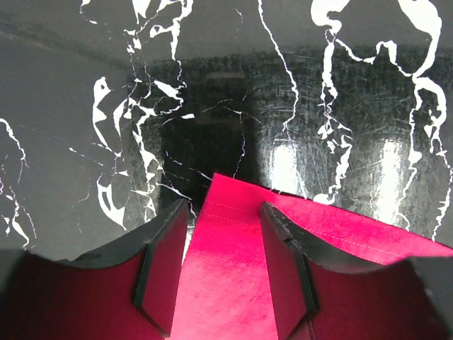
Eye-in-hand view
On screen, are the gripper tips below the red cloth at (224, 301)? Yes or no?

no

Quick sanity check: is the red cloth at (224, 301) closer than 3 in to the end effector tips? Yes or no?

yes

